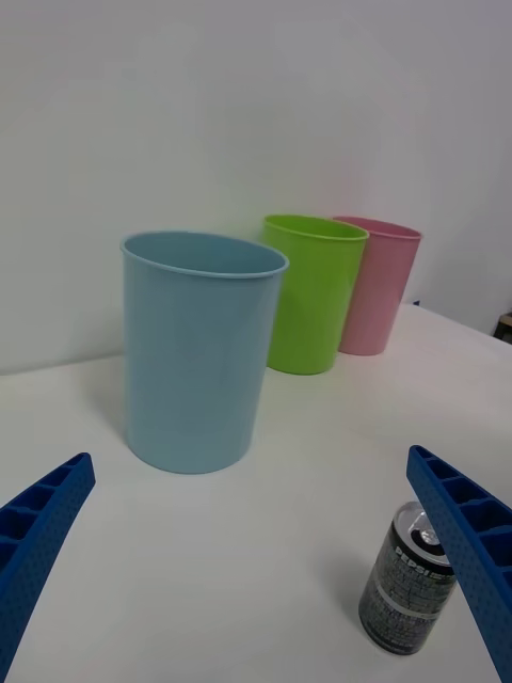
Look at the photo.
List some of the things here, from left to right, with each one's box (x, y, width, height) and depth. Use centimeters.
1. light blue bin: [122, 232, 166, 242]; 35.6 cm
2. green bin: [262, 215, 106, 160]; 58.6 cm
3. pink bin: [335, 217, 87, 138]; 68.8 cm

